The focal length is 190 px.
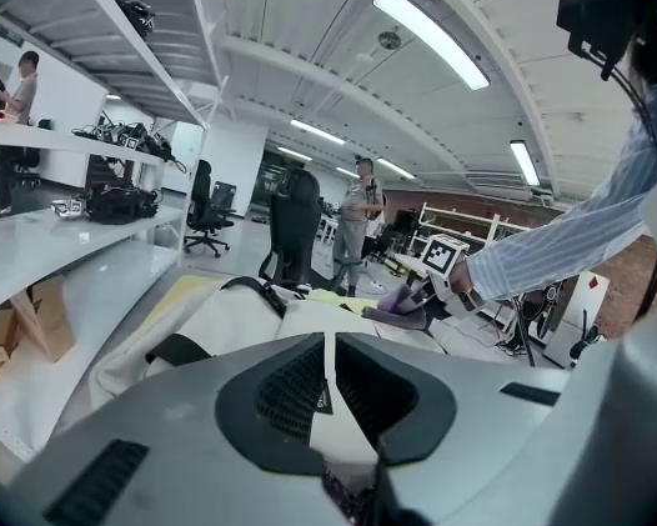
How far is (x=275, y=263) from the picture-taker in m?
1.134

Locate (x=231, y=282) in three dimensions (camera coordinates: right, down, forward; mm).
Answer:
(-156, 35, 287)

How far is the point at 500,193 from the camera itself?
3.145m

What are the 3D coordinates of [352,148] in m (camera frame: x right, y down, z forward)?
(0.652, -3.002, 4.397)

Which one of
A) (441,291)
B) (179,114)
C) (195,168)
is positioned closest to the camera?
(441,291)

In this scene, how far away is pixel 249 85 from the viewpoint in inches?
99.58

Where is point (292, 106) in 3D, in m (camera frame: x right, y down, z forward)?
(-0.751, -3.264, 3.161)

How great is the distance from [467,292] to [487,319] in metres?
3.957

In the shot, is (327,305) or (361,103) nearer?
(327,305)

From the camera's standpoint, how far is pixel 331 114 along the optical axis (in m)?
3.133

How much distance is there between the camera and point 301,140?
460.0 centimetres

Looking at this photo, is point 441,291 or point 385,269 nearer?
point 441,291

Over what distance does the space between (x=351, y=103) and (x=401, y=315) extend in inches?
139.94

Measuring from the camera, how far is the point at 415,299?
37.3cm

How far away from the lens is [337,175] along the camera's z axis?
5114 mm

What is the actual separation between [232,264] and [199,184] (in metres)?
1.041

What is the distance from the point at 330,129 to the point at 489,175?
3736 millimetres

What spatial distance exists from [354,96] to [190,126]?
445.4 cm

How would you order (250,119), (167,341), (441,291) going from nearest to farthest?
(167,341) < (441,291) < (250,119)

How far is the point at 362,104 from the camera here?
226.1 cm

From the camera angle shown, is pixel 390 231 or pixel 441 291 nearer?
pixel 441 291

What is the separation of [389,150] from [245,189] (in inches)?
157.54

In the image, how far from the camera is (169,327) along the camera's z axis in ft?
0.509
